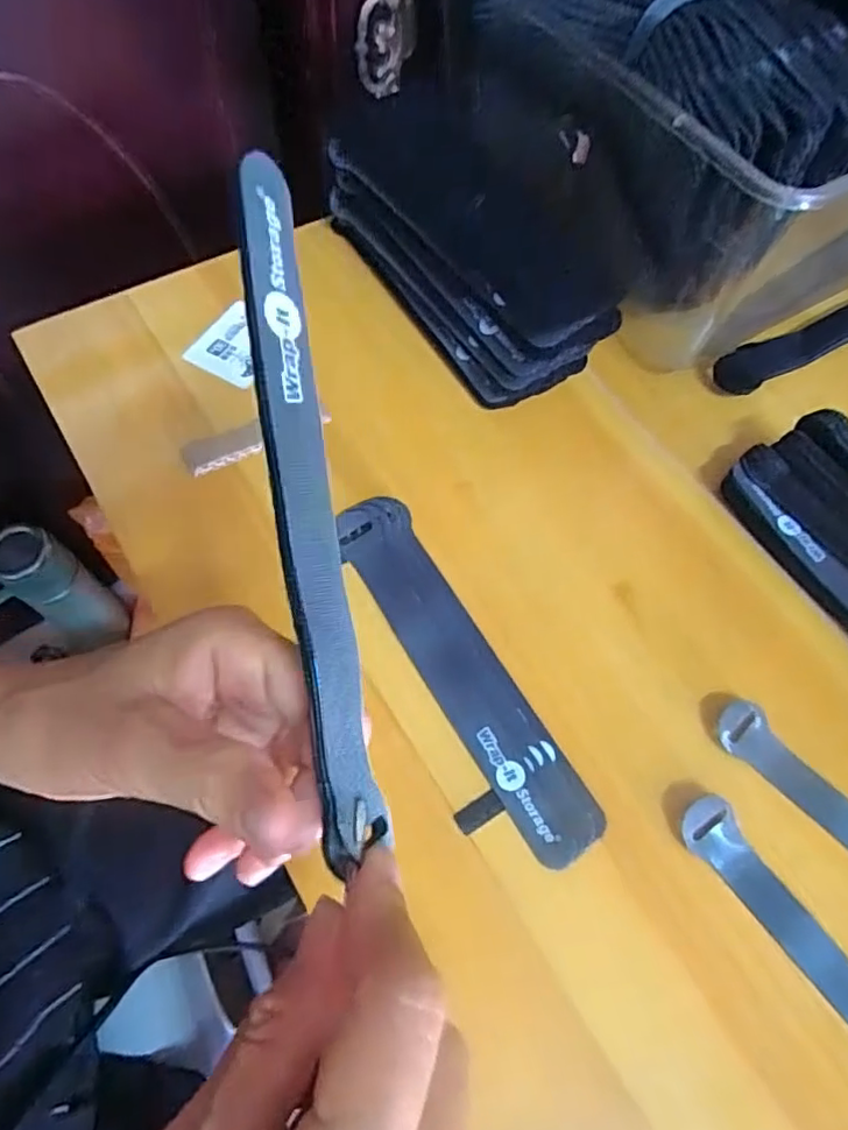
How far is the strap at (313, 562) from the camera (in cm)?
18.2
